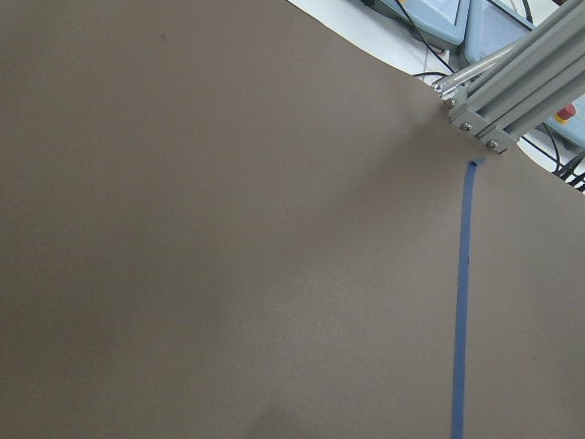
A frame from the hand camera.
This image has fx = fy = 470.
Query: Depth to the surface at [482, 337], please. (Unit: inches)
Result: about 13.6in
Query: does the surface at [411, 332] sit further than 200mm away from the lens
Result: yes
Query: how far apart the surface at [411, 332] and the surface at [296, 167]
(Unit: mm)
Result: about 138mm
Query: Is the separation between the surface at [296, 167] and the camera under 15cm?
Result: no
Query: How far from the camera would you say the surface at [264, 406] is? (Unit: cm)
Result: about 25.1cm
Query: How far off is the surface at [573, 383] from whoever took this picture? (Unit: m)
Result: about 0.367m
